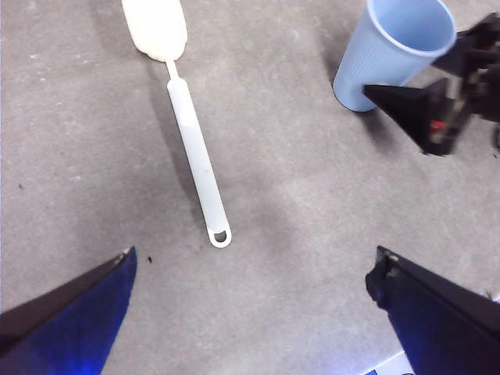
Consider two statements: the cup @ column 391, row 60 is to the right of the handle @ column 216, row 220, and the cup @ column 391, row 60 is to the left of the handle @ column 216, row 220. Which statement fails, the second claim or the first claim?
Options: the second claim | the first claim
the second claim
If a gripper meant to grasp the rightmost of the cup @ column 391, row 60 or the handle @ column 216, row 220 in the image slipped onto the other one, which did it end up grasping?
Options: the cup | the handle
the handle
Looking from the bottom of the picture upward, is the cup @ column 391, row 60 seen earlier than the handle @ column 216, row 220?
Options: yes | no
no
